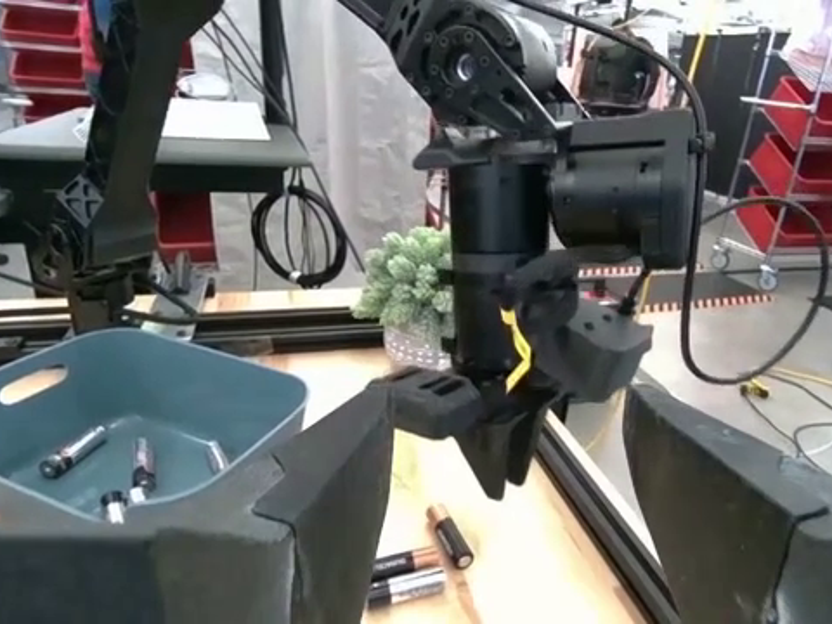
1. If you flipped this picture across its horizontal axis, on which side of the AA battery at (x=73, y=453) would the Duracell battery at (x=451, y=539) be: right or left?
right
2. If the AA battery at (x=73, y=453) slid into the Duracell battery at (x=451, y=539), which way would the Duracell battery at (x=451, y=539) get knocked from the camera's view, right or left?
right
